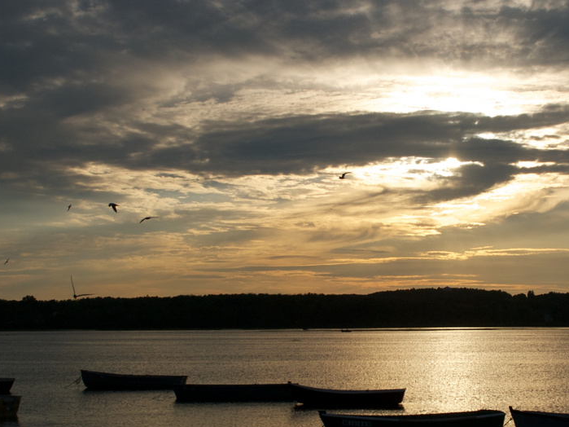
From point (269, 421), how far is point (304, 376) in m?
36.8

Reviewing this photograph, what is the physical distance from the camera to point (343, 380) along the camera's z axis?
74948mm

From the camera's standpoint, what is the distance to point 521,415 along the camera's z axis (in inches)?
1314

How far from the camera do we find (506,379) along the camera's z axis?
69.8 m

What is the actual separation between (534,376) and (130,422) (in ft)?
139

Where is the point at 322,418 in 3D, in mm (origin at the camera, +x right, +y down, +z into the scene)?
(1678, 8849, 33917)

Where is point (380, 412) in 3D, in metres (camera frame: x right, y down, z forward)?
(6.09, 12.71, 49.52)

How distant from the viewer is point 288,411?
48.2 meters

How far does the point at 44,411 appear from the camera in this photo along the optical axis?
50123 millimetres

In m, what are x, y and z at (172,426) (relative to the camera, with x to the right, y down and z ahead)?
(-5.55, 11.01, 41.83)

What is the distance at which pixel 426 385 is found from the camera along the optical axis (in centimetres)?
6784

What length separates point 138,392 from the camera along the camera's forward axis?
64.1 m

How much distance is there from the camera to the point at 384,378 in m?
77.0

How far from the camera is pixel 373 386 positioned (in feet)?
221
